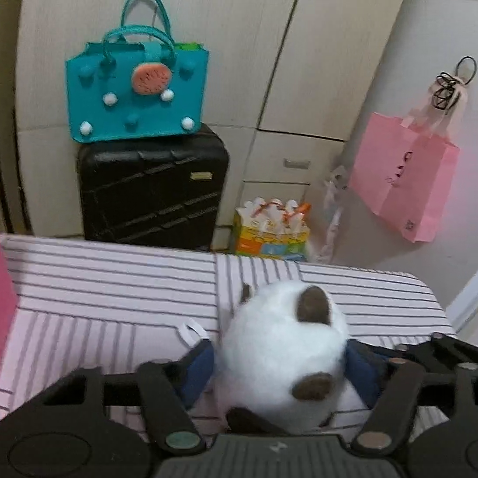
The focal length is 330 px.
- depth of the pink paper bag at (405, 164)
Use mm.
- About 762 mm.
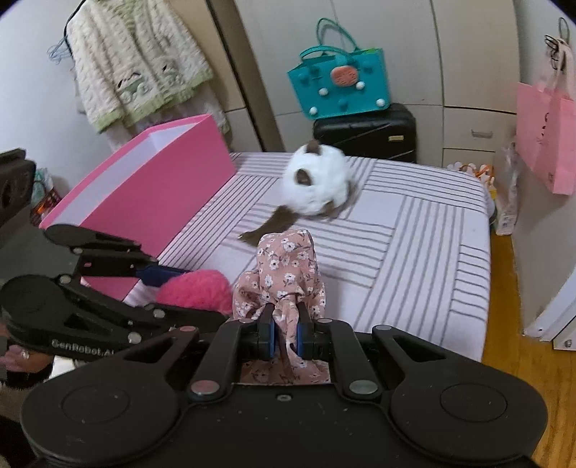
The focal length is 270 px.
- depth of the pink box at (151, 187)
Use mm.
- About 298 mm.
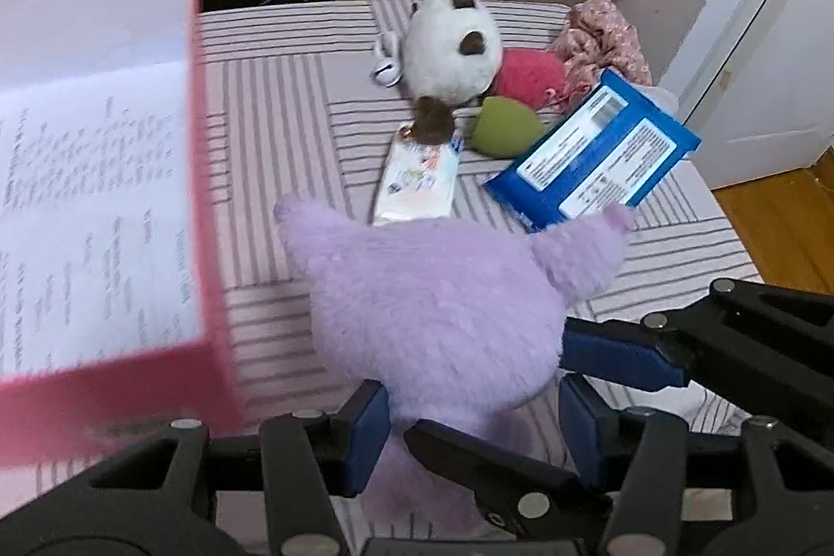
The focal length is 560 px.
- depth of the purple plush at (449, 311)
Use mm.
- About 151 mm.
